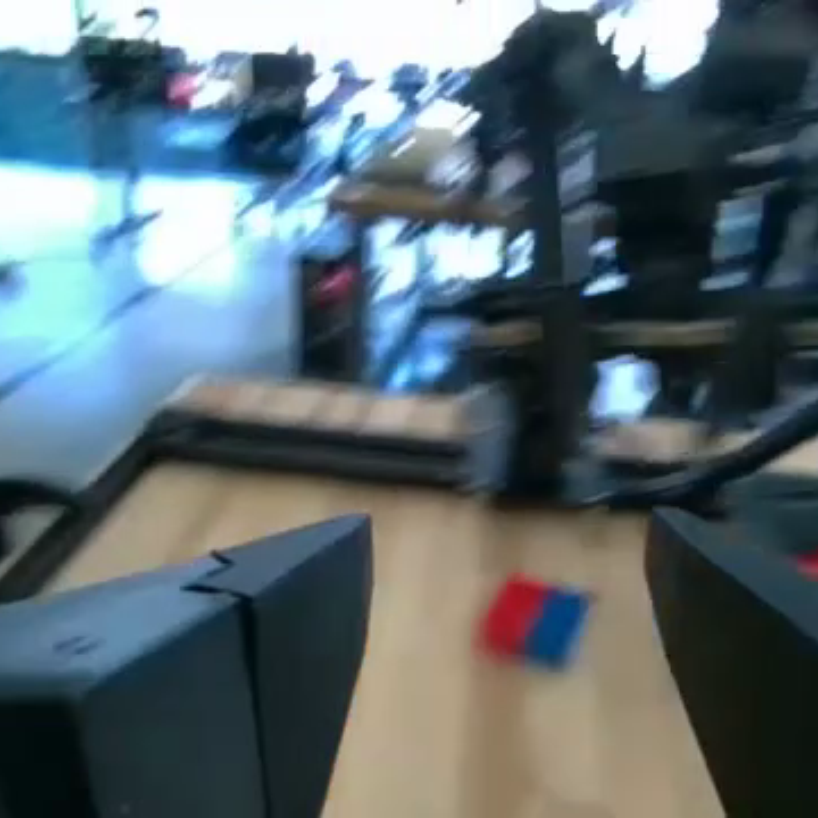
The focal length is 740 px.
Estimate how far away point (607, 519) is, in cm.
66.0
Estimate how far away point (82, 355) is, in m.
2.815
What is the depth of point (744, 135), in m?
0.328
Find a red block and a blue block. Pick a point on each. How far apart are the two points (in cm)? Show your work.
Red block: at (512, 616), depth ≈ 51.6 cm
Blue block: at (562, 614), depth ≈ 52.0 cm
Offset in the image plane ≈ 3.6 cm
Depth offset = 52.0 − 51.6 = 0.4 cm
Distance = √(offset in the image plane² + depth offset²) = √(3.6² + 0.4²) = 3.6 cm
